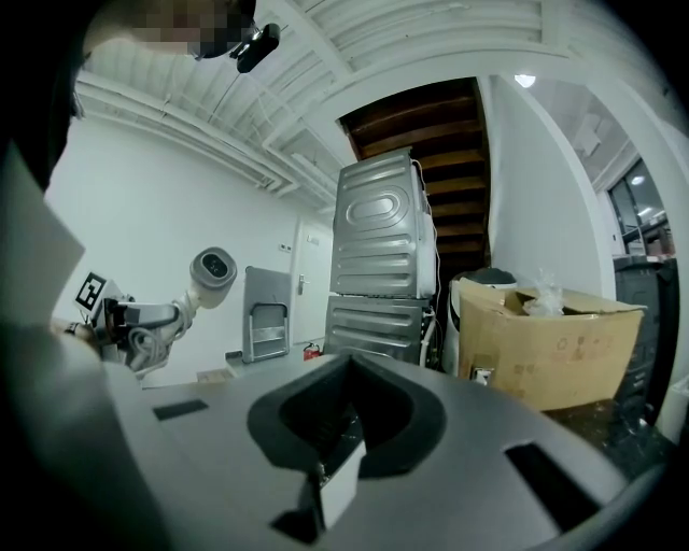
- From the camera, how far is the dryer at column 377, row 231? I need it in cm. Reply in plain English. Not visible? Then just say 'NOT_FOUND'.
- Looks like 79.3 centimetres.
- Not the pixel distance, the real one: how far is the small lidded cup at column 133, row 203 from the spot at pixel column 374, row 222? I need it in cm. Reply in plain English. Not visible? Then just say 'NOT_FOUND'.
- NOT_FOUND
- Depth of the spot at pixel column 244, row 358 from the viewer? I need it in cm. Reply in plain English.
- Its depth is about 152.3 centimetres.
